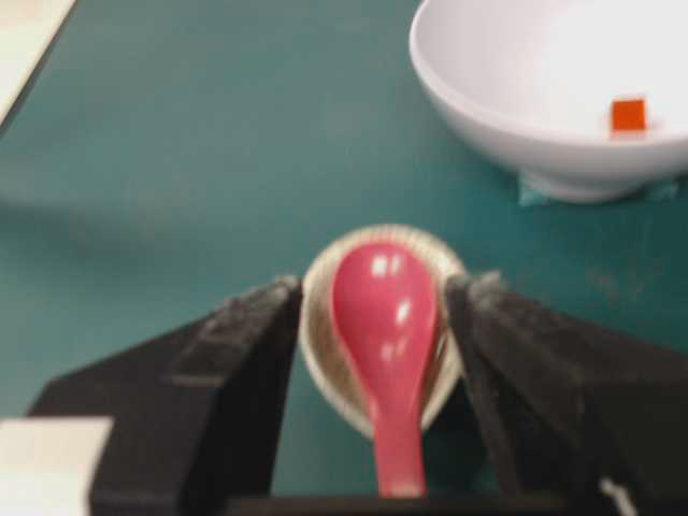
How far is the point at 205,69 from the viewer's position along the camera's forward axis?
0.417 metres

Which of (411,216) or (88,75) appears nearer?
(411,216)

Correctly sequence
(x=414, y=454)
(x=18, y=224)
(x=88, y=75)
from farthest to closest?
(x=88, y=75) → (x=18, y=224) → (x=414, y=454)

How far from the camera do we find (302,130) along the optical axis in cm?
36.1

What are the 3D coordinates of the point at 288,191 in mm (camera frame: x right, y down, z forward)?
(-24, -36, 330)

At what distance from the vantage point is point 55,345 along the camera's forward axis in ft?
0.944

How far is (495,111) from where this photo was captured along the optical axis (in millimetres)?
314

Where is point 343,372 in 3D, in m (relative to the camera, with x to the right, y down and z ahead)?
(0.001, 0.036, 0.239)

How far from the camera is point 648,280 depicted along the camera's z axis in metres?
0.264

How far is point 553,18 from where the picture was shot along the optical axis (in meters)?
0.338

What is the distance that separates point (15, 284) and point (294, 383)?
5.80 inches

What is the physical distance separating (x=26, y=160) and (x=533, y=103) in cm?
26.8

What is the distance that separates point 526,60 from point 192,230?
0.177 m

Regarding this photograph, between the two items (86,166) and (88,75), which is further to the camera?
(88,75)

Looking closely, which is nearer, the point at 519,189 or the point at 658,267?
the point at 658,267

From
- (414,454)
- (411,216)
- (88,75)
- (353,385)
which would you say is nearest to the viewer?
(414,454)

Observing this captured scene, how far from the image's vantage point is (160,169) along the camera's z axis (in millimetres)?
358

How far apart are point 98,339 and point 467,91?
0.190 m

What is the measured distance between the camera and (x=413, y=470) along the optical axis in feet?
0.650

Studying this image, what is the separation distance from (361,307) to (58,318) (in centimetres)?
14.1

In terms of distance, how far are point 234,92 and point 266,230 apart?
0.385 ft

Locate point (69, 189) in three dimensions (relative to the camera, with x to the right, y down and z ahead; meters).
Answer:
(-0.138, -0.040, 0.358)

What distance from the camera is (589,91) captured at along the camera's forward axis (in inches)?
12.65
